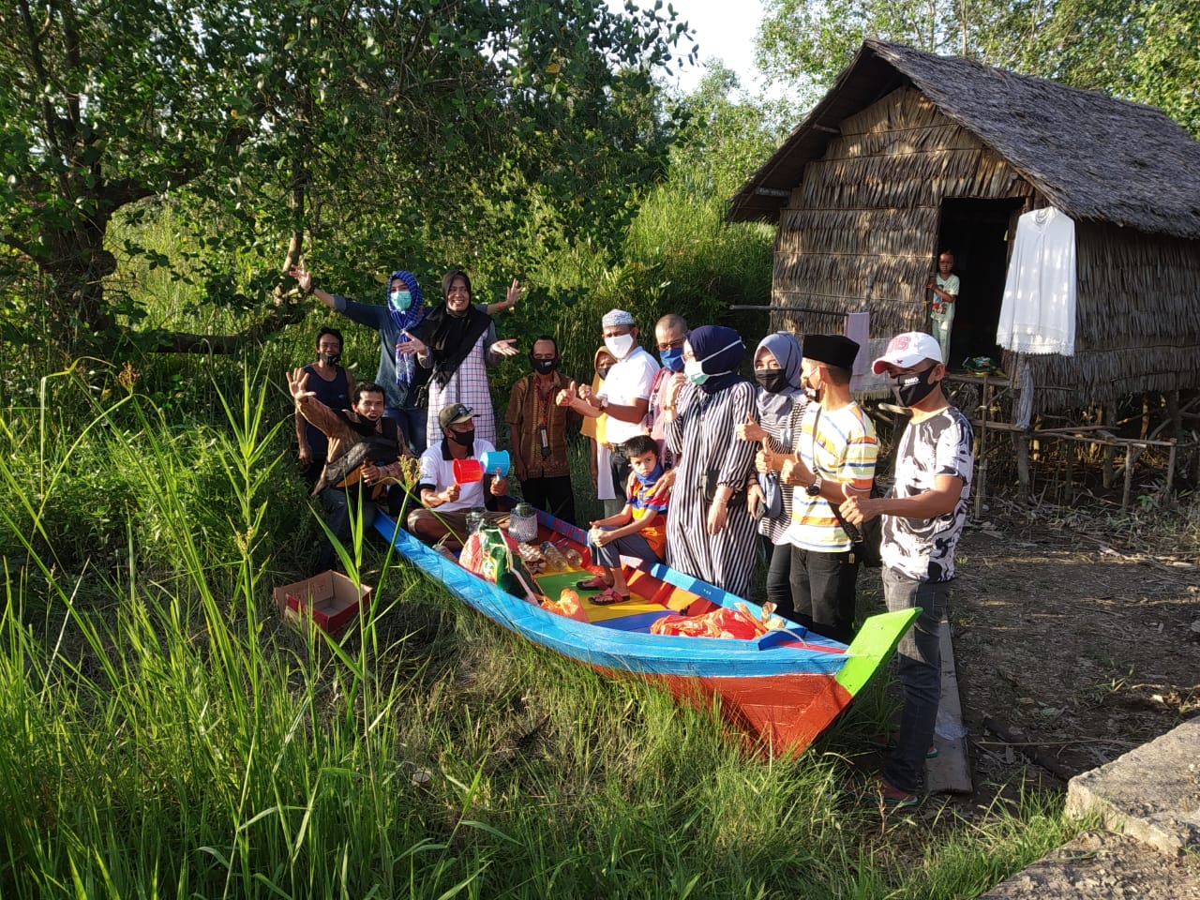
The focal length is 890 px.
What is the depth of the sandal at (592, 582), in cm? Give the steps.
Edges: (576, 583), (612, 583)
Real size: about 19.7 cm
Apparent size = 612 - 576 = 36 px
Distance from the camera = focal length * real size / apparent size = 890 * 19.7 / 36 = 487.0 cm
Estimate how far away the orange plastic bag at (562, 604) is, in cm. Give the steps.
Edges: (541, 601), (588, 617)
Real size: about 23.3 cm
Apparent size = sqrt((588 - 541)^2 + (617 - 601)^2) = 50 px
Distance from the camera = focal length * real size / apparent size = 890 * 23.3 / 50 = 414.7 cm
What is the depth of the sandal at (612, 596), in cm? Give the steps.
Edges: (589, 601), (630, 594)
Real size: about 21.1 cm
Apparent size = sqrt((630 - 589)^2 + (601 - 594)^2) = 42 px
Distance from the camera = focal length * real size / apparent size = 890 * 21.1 / 42 = 447.1 cm
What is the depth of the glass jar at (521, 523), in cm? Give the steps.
Edges: (523, 502), (523, 543)
Real size: about 22.3 cm
Apparent size = 543 - 502 = 41 px
Distance from the camera = focal length * real size / apparent size = 890 * 22.3 / 41 = 484.1 cm
